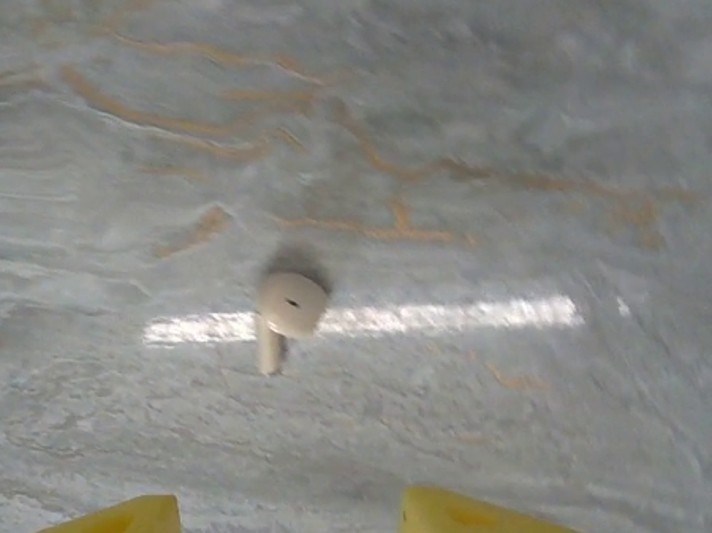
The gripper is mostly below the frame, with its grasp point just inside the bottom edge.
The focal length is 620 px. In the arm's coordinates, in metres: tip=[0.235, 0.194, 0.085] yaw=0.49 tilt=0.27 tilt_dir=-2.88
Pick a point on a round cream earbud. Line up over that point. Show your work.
Round cream earbud: at (290, 301)
Going straight down, the gripper lands at: (362, 320)
Gap right in the picture ~ -0.019 m
Gap up in the picture ~ 0.005 m
Picture right, in the arm's axes = (cos(yaw), sin(yaw)) = (cos(0.49), sin(0.49)) = (0.882, 0.471)
Picture up, in the arm's axes = (-sin(yaw), cos(yaw)) = (-0.471, 0.882)
Move = gap right * picture right + gap up * picture up = -0.019 * (0.882, 0.471) + 0.005 * (-0.471, 0.882) = (-0.019, -0.005) m
New position = tip + move = (0.235, 0.194) + (-0.019, -0.005) = (0.216, 0.189) m
Distance to move = sqrt((-0.019)**2 + (-0.005)**2) = 0.01965 m
Already lined up (within 0.02 m)? 0.01965 < 0.02, so yes
